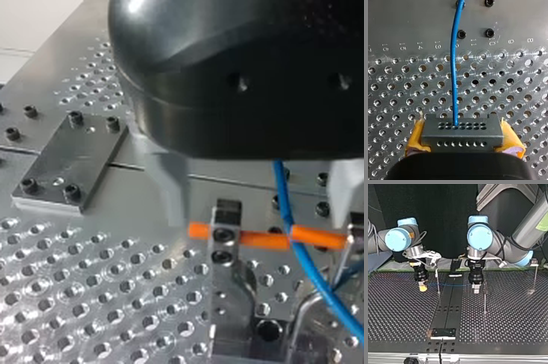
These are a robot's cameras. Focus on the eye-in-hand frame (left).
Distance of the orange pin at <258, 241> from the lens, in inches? 3.5 in.
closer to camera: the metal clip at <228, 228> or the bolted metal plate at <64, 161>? The metal clip.
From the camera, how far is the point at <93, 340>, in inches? 9.9 in.
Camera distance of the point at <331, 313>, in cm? 10.4 cm.
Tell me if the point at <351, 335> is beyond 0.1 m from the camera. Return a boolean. True
